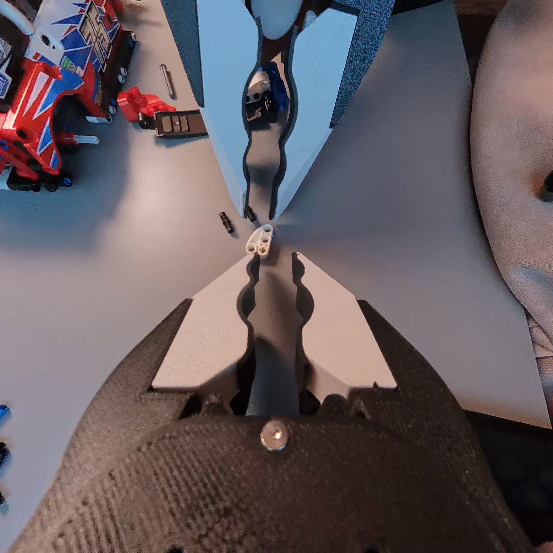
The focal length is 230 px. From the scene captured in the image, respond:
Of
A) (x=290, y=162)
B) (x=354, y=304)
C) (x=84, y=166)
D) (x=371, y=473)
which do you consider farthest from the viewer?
(x=84, y=166)

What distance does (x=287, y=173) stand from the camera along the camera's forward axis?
0.442ft

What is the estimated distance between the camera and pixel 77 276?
16.0cm

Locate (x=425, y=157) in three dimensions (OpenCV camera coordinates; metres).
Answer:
(0.118, -0.095, 0.184)

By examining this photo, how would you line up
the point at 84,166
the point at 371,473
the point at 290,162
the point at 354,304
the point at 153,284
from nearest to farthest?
1. the point at 371,473
2. the point at 354,304
3. the point at 290,162
4. the point at 153,284
5. the point at 84,166

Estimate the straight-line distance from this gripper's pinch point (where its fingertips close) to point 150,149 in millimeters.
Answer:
136

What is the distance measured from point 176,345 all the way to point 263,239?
104mm

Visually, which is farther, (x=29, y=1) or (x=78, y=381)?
(x=29, y=1)

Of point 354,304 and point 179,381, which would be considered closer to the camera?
point 179,381

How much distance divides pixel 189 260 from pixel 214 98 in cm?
9.6

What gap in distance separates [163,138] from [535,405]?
0.313 m

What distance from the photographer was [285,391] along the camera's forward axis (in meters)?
0.144

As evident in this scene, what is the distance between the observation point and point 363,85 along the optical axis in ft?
0.658

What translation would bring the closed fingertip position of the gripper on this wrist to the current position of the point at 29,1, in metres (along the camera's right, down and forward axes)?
(-0.185, -0.191, 0.021)

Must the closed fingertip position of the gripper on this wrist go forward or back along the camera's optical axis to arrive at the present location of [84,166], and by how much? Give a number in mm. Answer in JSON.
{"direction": "forward", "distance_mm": 27}

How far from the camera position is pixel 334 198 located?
176 mm

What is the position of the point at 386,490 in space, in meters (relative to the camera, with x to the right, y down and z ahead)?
(0.020, 0.039, 0.043)

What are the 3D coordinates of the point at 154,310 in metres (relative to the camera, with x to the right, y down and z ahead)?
(-0.082, 0.023, 0.155)

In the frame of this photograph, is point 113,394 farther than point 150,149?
No

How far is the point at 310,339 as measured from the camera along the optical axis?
0.078 m

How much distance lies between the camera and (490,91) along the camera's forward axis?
7.01 inches

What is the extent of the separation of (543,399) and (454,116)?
216mm

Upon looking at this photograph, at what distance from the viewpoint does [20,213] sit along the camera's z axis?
0.170 meters

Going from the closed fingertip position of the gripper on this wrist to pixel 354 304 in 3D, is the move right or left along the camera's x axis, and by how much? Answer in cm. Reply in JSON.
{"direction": "right", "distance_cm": 3.1}

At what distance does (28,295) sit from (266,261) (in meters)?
0.162

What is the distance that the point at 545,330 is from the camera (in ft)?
0.479

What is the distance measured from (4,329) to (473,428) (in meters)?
0.289
